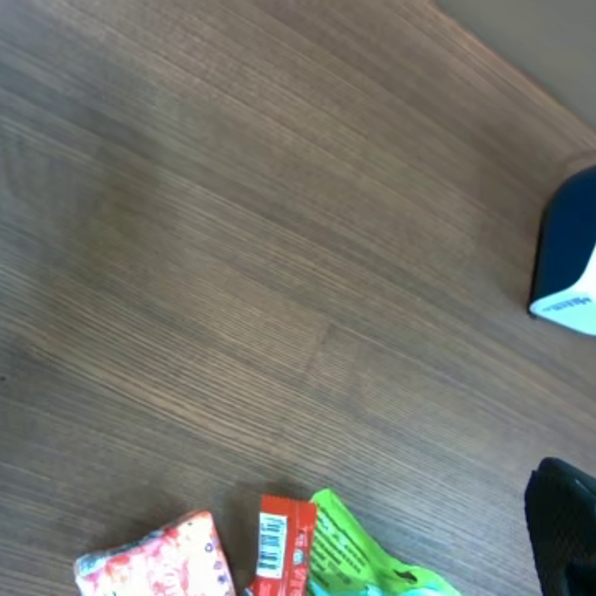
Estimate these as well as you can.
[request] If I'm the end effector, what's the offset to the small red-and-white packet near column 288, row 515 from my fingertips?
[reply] Move 1.6 cm right, 17.6 cm down and 15.3 cm forward.
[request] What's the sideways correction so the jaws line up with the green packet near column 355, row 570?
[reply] Probably 5.6 cm right.
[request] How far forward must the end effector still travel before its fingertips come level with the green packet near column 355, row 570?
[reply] 14.6 cm ahead.
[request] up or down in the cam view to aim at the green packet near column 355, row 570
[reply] Down, toward the green packet near column 355, row 570.
